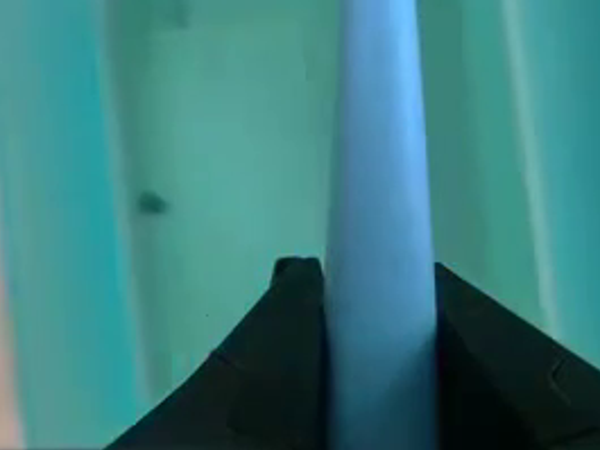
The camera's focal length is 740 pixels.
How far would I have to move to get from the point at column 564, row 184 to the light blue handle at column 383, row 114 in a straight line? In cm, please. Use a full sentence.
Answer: In the real scene, the point at column 564, row 184 and the light blue handle at column 383, row 114 are separated by 12.9cm, point to point.
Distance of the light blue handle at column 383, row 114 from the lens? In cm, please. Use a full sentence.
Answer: The estimated depth of the light blue handle at column 383, row 114 from the camera is 8.5cm.
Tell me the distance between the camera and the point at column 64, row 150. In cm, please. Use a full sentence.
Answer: Judging by eye, the point at column 64, row 150 is 19.8cm from the camera.
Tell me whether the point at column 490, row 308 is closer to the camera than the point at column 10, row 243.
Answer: yes
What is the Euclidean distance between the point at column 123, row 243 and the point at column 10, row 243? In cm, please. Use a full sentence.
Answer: The vector from the point at column 123, row 243 to the point at column 10, row 243 has a length of 3.0cm.
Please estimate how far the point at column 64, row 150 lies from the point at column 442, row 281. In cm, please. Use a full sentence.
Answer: Measured point to point, the point at column 64, row 150 and the point at column 442, row 281 are 13.3cm apart.
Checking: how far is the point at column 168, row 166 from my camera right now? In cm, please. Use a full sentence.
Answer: The distance from the camera to the point at column 168, row 166 is 20.0cm.
